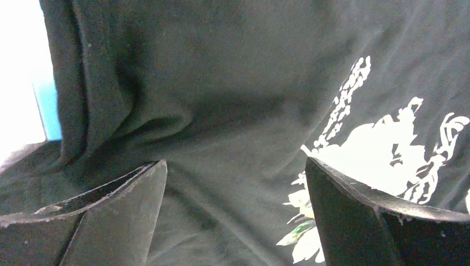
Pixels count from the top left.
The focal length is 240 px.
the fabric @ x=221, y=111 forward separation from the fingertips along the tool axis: 2.8 centimeters
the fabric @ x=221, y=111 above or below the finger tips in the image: above
